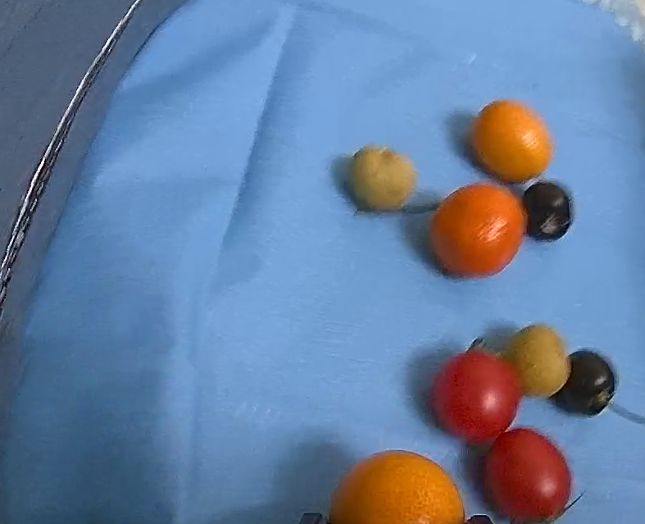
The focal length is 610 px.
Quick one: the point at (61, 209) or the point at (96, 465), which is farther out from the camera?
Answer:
The point at (61, 209).
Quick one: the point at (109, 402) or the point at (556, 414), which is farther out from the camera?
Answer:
The point at (556, 414).
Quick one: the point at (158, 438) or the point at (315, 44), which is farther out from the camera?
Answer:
The point at (315, 44).
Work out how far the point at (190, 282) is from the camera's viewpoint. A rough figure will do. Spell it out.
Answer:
Twenty-one centimetres.
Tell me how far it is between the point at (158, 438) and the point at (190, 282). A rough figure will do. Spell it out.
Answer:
Six centimetres.
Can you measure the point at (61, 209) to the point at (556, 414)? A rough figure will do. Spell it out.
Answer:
Twenty-one centimetres.
